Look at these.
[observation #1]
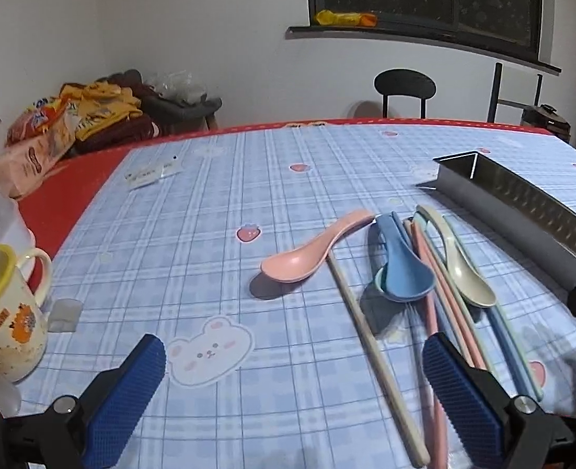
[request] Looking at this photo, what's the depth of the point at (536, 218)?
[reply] 321 mm.
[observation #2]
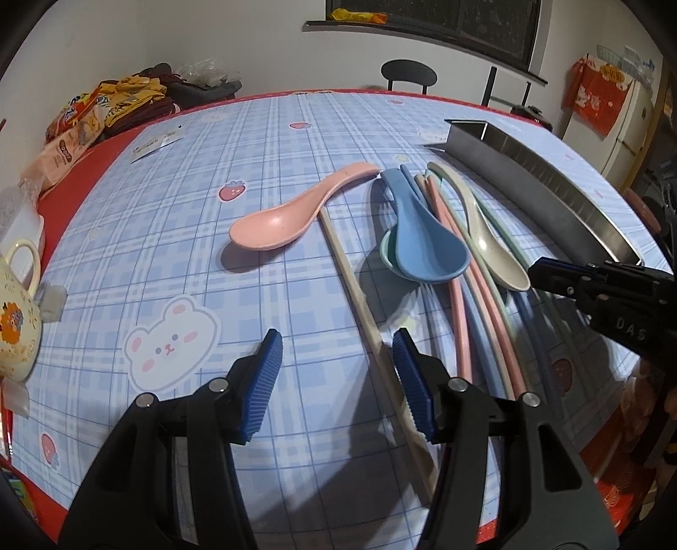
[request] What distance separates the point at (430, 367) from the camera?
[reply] 85 mm.
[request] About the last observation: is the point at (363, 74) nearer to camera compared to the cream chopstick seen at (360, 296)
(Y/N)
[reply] N.
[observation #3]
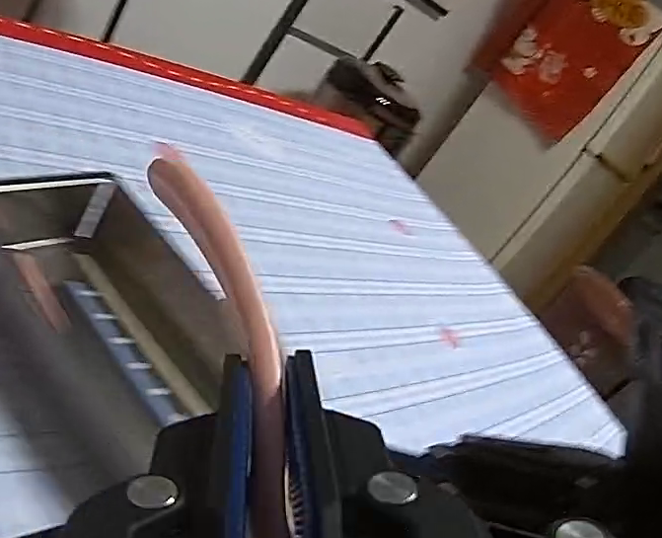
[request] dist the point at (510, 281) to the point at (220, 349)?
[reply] 1881 mm.
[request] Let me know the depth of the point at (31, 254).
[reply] 284 mm.
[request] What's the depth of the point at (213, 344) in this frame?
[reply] 292 mm.
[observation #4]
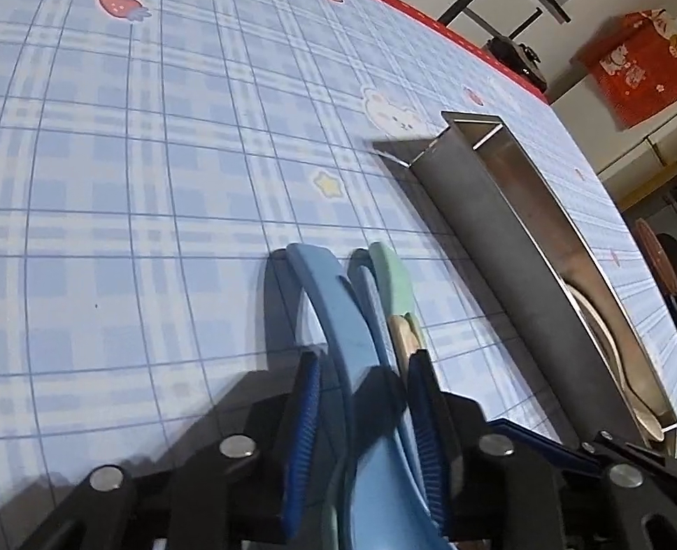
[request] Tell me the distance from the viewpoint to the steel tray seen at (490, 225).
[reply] 224 mm.
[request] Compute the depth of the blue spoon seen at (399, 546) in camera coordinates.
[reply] 99 mm.
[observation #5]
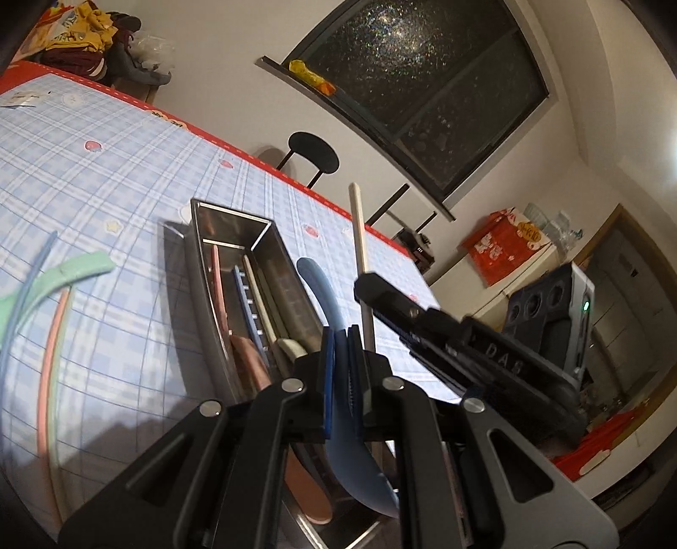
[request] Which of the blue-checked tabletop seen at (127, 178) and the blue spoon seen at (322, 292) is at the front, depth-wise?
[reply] The blue spoon.
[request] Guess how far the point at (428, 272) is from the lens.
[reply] 2121 mm.
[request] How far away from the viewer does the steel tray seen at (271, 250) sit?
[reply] 258 mm.
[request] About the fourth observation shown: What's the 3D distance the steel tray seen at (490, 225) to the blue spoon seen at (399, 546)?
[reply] 174 mm.
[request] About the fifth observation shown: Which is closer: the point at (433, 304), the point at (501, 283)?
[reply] The point at (433, 304).
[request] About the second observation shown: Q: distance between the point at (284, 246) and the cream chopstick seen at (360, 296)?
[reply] 63 mm.
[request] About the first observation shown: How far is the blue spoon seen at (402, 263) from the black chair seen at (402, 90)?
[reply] 1116 mm.
